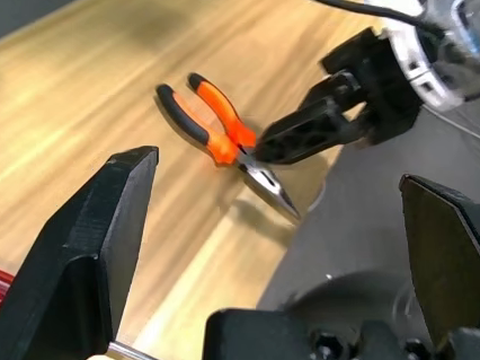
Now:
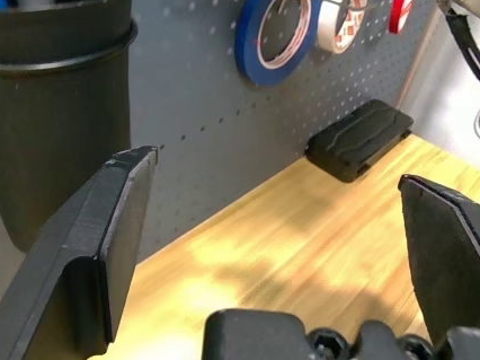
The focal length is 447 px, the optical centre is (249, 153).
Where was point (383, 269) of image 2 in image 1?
[246, 89]
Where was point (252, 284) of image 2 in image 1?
[84, 109]
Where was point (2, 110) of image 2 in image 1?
out of view
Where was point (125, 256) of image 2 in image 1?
on the gripper
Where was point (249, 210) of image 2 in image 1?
[79, 21]
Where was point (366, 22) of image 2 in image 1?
out of view
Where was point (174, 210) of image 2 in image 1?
out of view
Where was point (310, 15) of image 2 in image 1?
out of view
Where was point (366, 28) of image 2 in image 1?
out of view
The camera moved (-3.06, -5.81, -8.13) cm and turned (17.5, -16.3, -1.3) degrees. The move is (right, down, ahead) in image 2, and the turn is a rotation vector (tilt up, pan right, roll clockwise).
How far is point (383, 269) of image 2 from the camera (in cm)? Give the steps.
In image 1: (246, 89)
Lens distortion: small
With the camera's turn undone = (246, 89) rotated by (-17.5, 16.3, 1.3) degrees = (378, 229)
Parallax in y = 229 - 269 = -40 px
Pixels from centre = 229 - 153 = 76 px
Depth = (focal length · move down - pixels from centre · move ahead) / parallax = (447 · (-5.81) - 76 · (-8.13)) / (-40) = (-2597.07 - (-617.88)) / (-40) = -1979.19 / (-40) = 49.5 cm
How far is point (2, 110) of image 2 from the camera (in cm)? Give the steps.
In image 1: out of view, so can't triangulate
Estimated depth ≈ 17.2 cm
